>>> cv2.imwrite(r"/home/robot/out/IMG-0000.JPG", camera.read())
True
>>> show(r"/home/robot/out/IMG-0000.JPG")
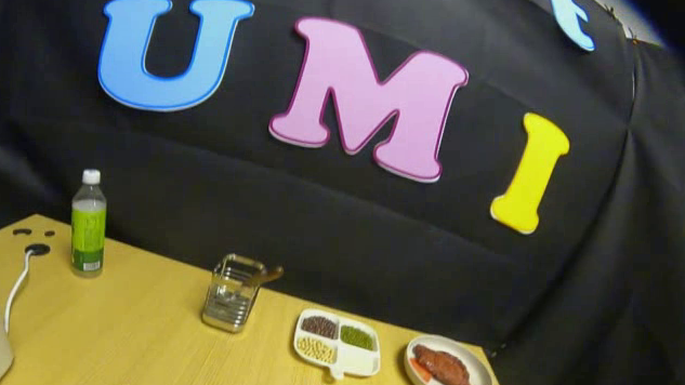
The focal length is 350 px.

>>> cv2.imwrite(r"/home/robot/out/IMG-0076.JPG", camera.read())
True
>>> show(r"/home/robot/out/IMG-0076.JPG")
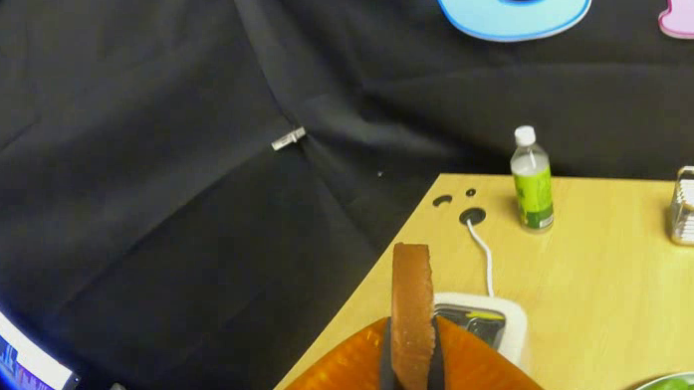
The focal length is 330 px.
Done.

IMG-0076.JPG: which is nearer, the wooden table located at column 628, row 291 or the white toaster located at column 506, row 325 white toaster
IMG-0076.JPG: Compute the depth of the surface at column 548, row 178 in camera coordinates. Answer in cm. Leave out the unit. 42.8
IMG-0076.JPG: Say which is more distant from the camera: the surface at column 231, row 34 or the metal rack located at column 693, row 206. surface at column 231, row 34
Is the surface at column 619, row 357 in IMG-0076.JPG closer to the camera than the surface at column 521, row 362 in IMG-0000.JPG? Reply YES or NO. YES
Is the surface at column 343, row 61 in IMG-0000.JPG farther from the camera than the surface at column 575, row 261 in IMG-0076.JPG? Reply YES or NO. YES
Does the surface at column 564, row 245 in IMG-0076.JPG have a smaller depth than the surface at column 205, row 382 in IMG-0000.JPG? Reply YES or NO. NO
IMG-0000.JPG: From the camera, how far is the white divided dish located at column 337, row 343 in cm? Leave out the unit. 52.0
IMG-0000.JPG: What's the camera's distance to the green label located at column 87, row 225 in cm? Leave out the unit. 46.8
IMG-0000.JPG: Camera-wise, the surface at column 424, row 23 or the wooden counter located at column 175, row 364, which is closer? wooden counter located at column 175, row 364
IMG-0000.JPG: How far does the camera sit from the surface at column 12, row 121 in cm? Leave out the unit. 58.2
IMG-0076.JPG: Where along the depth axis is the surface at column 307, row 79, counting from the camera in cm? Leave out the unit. 80.4
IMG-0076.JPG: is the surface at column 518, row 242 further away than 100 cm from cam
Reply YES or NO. NO
